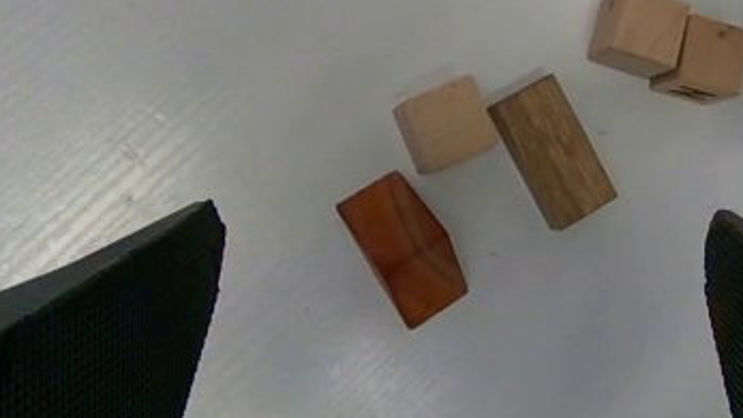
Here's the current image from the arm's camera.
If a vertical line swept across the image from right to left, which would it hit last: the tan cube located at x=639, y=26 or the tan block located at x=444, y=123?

the tan block

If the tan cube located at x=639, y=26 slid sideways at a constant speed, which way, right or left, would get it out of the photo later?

left

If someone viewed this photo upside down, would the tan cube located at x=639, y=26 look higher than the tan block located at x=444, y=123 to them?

no

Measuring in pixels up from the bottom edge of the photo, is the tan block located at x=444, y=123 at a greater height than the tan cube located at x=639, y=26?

no

